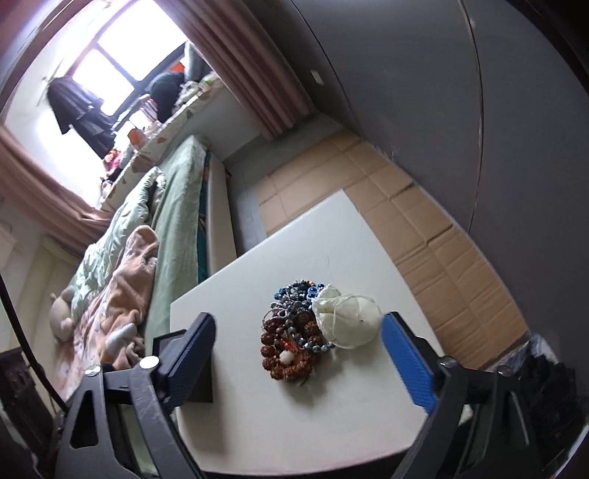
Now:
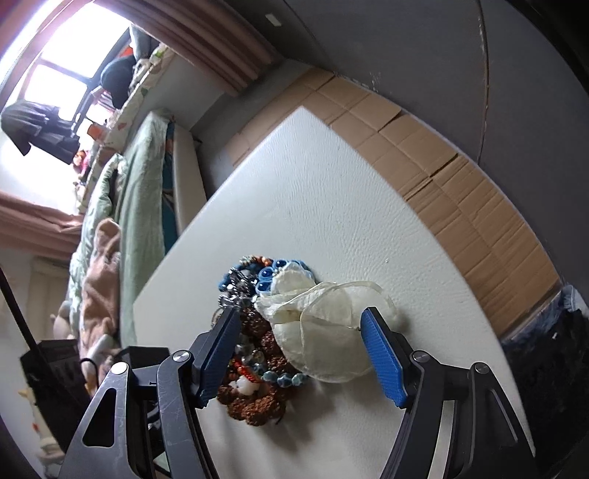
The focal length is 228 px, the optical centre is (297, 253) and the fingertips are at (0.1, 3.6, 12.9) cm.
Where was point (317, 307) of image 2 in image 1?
[342, 305]
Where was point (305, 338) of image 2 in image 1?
[335, 321]
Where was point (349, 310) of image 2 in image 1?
[358, 310]
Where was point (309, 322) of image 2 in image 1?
[336, 314]
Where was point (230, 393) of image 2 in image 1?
[275, 361]
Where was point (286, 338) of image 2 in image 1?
[324, 320]
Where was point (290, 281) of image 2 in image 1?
[329, 293]
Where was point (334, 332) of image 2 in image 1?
[348, 321]
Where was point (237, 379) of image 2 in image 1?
[279, 353]
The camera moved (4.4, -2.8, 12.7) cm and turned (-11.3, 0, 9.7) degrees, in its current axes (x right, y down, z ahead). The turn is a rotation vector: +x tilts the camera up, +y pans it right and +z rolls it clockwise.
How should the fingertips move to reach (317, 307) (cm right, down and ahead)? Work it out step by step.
In image 1: (342, 305)
Lens distortion: small
Without the rotation = (342, 305) rotated by (11.3, 0, -9.7) degrees = (345, 251)
Parallax in y = 251 − 307 = -56 px
Pixels from centre = 251 − 253 = -2 px
Depth = (focal length × move down − pixels from centre × move ahead) / parallax = (228 × (-2.8) − (-2) × 12.7) / (-56) = (-638.4 − (-25.4)) / (-56) = -613 / (-56) = 10.9 cm
Right of the camera = (x − centre x) × depth / focal length = (317 − 297) × 10.9 / 228 = 1.0 cm
Down from the camera = (y − centre y) × depth / focal length = (307 − 253) × 10.9 / 228 = 2.6 cm
Offset = (right, down, depth) − fingertips = (1.0, 2.6, 10.9) − (0.1, 3.6, 12.9) = (0.9, -1.0, -2.0) cm
Is that point where the fingertips would close? maybe
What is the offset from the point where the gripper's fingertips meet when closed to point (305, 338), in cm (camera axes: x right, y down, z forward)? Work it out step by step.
In image 1: (335, 321)
Lens distortion: small
Without the rotation = (335, 321) rotated by (11.3, 0, -9.7) degrees = (340, 267)
Parallax in y = 267 − 338 = -71 px
Pixels from centre = 267 − 253 = 14 px
Depth = (focal length × move down − pixels from centre × move ahead) / parallax = (228 × (-2.8) − 14 × 12.7) / (-71) = (-638.4 − 177.8) / (-71) = -816.2 / (-71) = 11.5 cm
Right of the camera ≈ 0.4 cm
Down from the camera ≈ 4.5 cm
Offset = (right, down, depth) − fingertips = (0.4, 4.5, 11.5) − (0.1, 3.6, 12.9) = (0.3, 0.9, -1.4) cm
Is that point where the fingertips would close? yes
